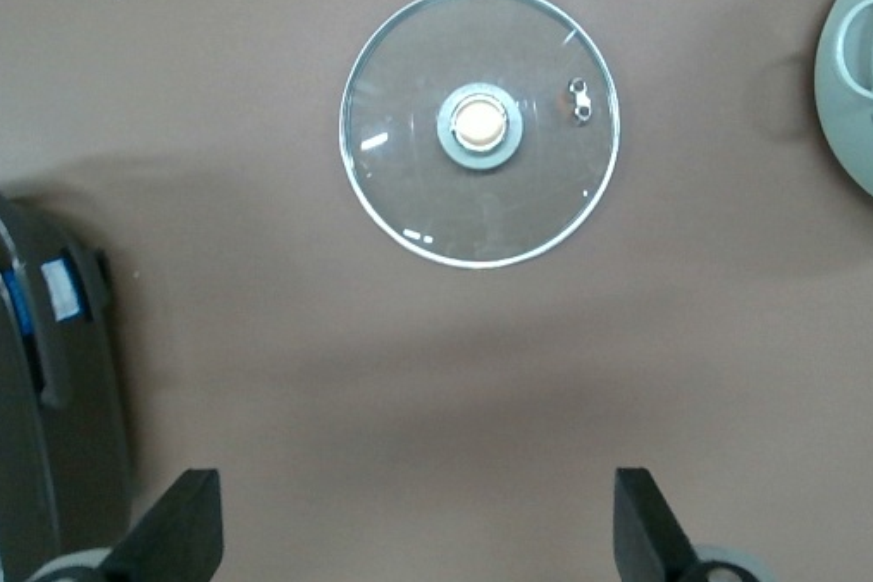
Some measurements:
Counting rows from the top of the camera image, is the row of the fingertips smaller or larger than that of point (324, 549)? smaller
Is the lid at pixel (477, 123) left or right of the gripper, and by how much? 2.3cm right
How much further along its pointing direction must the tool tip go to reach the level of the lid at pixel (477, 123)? 39.2cm
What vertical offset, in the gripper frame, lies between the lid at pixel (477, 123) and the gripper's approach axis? 11.6cm up
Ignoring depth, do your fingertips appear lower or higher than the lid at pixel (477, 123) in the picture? lower
